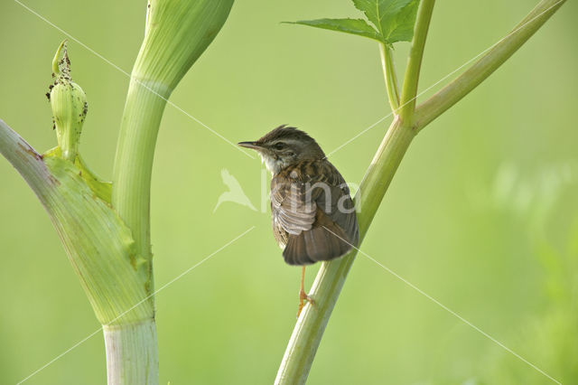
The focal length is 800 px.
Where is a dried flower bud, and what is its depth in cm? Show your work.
Location: (67, 105)
Endpoints: (61, 42), (71, 160)
Size in pixels = sqrt((71 - 61)**2 + (160 - 42)**2) = 118 px
Real size ~ 6.7 cm
Distance from the camera = focal length * real size / size in pixels = 800 * 6.7 / 118 = 45.4 cm
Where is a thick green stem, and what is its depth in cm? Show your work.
Location: (137, 158)
Endpoints: (143, 80), (150, 288)
Size in pixels = sqrt((150 - 143)**2 + (288 - 80)**2) = 208 px
Real size ~ 11.7 cm
Distance from the camera = focal length * real size / size in pixels = 800 * 11.7 / 208 = 45.0 cm
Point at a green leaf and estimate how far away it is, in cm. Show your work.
Location: (343, 26)
Endpoints: (285, 22), (378, 32)
Size in pixels = sqrt((378 - 285)**2 + (32 - 22)**2) = 94 px
Real size ~ 5.8 cm
Distance from the camera = focal length * real size / size in pixels = 800 * 5.8 / 94 = 49.4 cm
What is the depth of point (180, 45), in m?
0.47
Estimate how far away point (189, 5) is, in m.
0.47
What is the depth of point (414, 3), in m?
0.50
